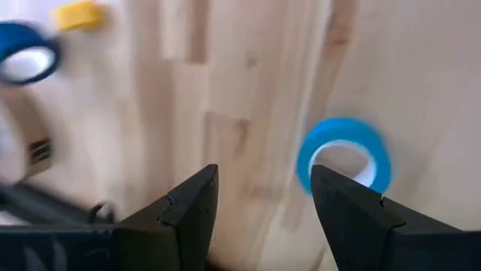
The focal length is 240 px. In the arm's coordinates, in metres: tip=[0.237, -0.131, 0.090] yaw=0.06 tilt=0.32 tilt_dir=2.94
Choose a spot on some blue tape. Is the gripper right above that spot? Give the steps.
Blue tape: pixel (340, 129)
Spot straight below the gripper: (290, 131)
Offset right in the image ≈ 0.036 m
Offset up in the image ≈ 0.009 m
Image right, in the arm's axes = (cos(yaw), sin(yaw)) = (cos(0.06), sin(0.06)) = (0.998, 0.060)
Image up, in the arm's axes = (-sin(yaw), cos(yaw)) = (-0.060, 0.998)
Move = offset right × image right + offset up × image up = 0.036 × (0.998, 0.060) + 0.009 × (-0.060, 0.998) = (0.035, 0.011) m
New position = tip + move = (0.237, -0.131) + (0.035, 0.011) = (0.272, -0.120) m
Distance to move = √(0.035² + 0.011²) = 0.037 m
Lined up (within 0.02 m)? 0.037 ≥ 0.02, so no
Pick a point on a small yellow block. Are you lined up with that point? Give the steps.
Small yellow block: pixel (80, 15)
Spot straight below the gripper: (290, 131)
Offset right in the image ≈ -0.182 m
Offset up in the image ≈ 0.095 m
Image right, in the arm's axes = (cos(yaw), sin(yaw)) = (cos(0.06), sin(0.06)) = (0.998, 0.060)
Image up, in the arm's axes = (-sin(yaw), cos(yaw)) = (-0.060, 0.998)
Move = offset right × image right + offset up × image up = -0.182 × (0.998, 0.060) + 0.095 × (-0.060, 0.998) = (-0.187, 0.084) m
New position = tip + move = (0.237, -0.131) + (-0.187, 0.084) = (0.050, -0.047) m
Distance to move = √((-0.187)² + 0.084²) = 0.205 m
Lined up (within 0.02 m)? 0.205 ≥ 0.02, so no
